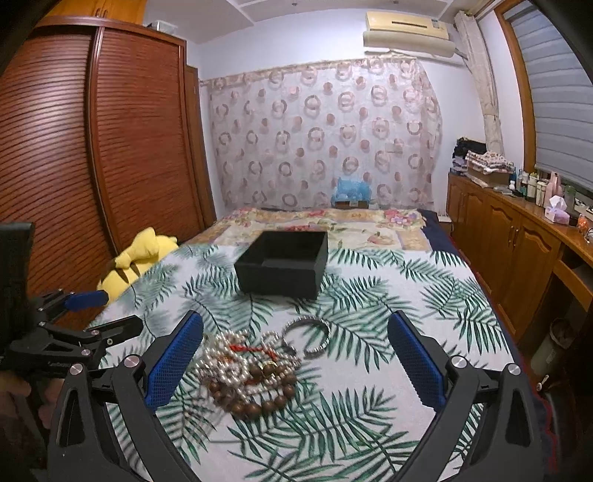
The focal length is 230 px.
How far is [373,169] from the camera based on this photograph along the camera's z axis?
1979mm

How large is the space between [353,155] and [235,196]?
132.4cm

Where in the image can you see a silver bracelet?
(308, 336)

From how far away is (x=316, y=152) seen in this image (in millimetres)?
2039

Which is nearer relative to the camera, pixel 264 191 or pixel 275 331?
pixel 275 331

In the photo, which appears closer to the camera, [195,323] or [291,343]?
[195,323]

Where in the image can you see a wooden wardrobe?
(93, 148)

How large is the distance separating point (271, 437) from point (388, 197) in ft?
7.20

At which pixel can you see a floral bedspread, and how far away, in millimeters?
(315, 223), 1415 millimeters

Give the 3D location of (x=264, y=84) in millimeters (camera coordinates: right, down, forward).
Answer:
(-308, -1634, 1810)

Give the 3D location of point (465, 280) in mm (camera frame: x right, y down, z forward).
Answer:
(295, 54, 314)

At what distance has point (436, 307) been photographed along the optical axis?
0.28 meters

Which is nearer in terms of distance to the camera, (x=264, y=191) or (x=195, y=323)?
(x=195, y=323)

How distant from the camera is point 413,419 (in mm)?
152

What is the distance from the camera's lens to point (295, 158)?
82.63 inches

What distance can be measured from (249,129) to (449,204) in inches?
83.72

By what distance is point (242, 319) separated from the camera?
31.4cm

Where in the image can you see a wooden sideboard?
[519,237]

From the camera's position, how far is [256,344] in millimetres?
272

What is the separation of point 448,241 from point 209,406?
50.04 inches

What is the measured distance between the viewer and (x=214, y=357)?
249 mm
